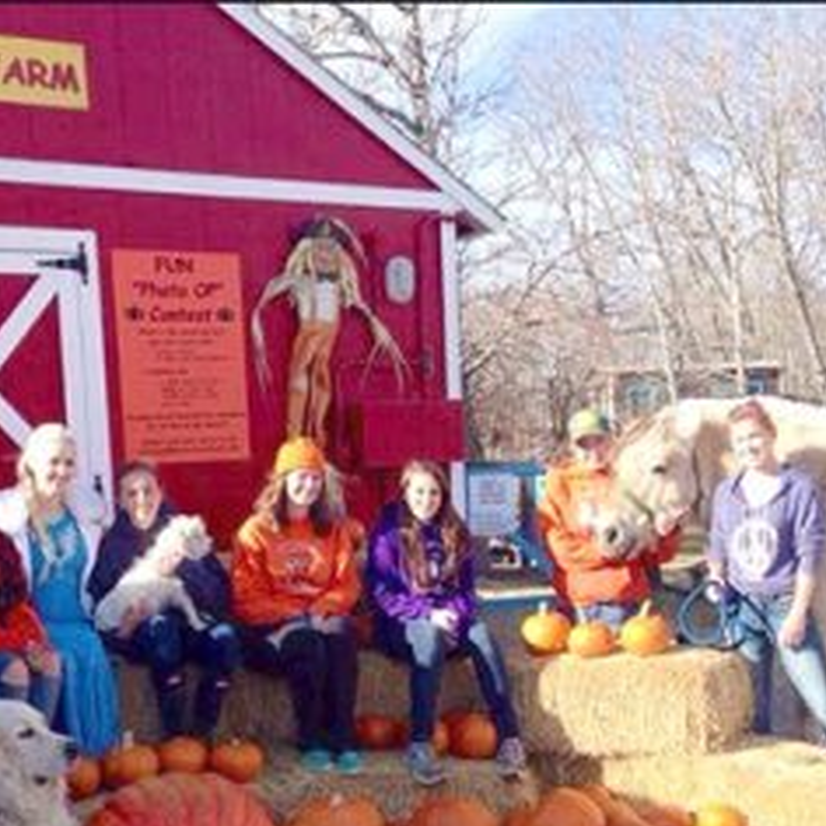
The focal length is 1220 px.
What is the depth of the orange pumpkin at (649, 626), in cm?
553.9
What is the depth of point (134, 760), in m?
4.832
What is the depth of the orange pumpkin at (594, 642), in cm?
561.7
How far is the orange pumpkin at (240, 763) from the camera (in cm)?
498.4
